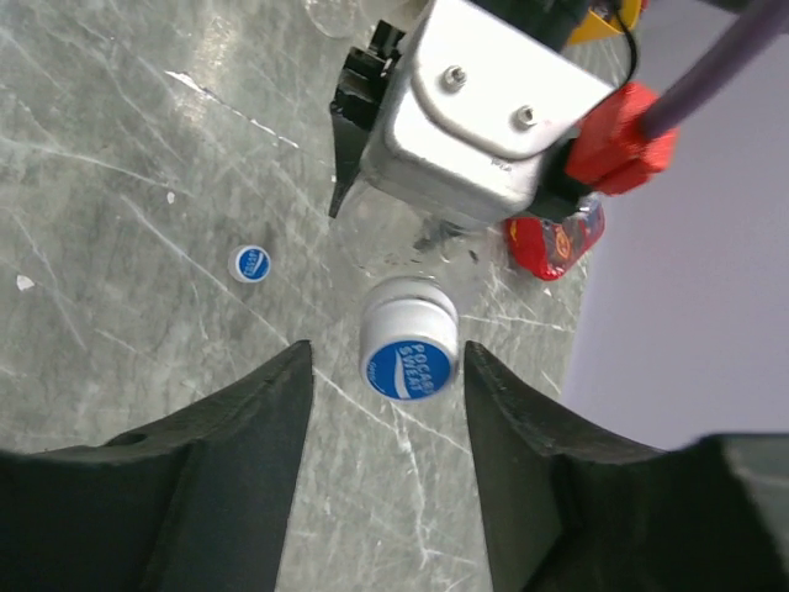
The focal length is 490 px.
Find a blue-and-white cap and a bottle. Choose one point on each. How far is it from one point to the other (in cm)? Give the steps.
Blue-and-white cap: pixel (409, 348), depth ≈ 13.9 cm
Bottle: pixel (412, 270), depth ≈ 15.7 cm
Gap in the image plane ≈ 2.3 cm
Depth gap = 15.7 − 13.9 = 1.8 cm
Distance = √(gap in the image plane² + depth gap²) = √(2.3² + 1.8²) = 2.9 cm
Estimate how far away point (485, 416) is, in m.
0.100
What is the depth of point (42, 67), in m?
0.303
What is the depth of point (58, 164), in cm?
31.0
